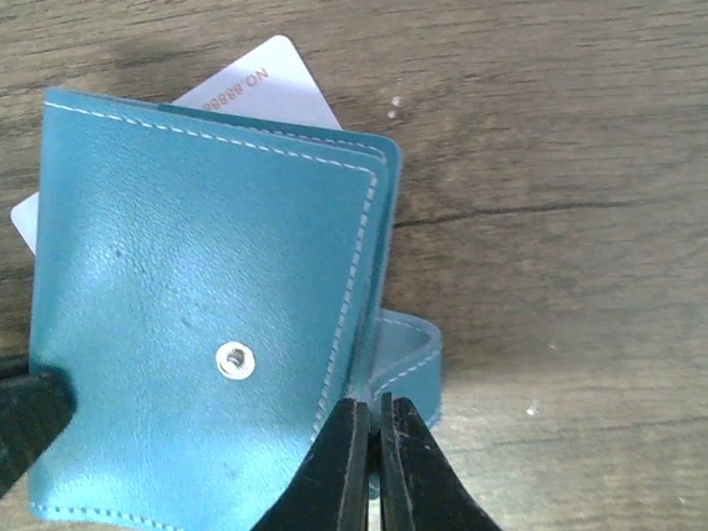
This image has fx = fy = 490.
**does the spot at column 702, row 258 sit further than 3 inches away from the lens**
yes

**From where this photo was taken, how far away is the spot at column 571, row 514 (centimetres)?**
It's roughly 12.9 centimetres from the lens.

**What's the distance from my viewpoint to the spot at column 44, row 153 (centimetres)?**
10.2 centimetres from the camera.

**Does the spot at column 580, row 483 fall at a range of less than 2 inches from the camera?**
no

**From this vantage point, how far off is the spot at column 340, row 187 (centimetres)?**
Close to 10.4 centimetres.

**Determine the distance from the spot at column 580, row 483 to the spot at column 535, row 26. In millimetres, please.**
The distance is about 117 millimetres.

